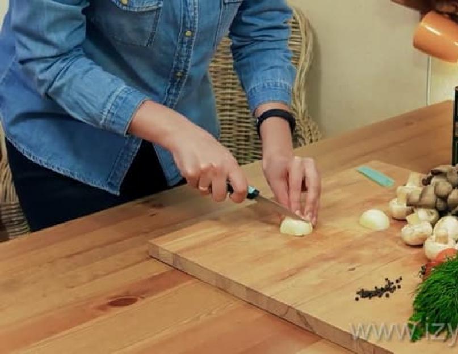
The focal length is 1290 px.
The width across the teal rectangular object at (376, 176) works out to 0.02 m.
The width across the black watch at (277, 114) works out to 0.06 m.
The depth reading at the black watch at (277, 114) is 2.16 m.
